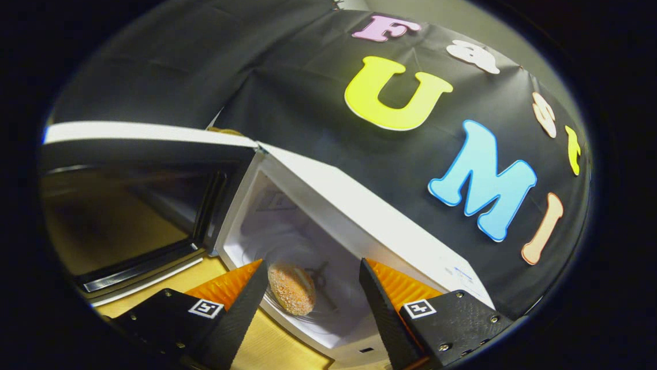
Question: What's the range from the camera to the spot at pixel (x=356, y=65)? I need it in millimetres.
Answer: 556 millimetres

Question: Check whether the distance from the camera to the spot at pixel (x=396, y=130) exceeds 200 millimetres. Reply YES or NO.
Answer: YES

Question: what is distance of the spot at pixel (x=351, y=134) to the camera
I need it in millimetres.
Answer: 571 millimetres

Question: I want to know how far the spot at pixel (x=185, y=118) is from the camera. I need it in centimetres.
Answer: 57.2 centimetres

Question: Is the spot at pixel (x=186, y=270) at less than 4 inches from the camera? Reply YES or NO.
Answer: NO

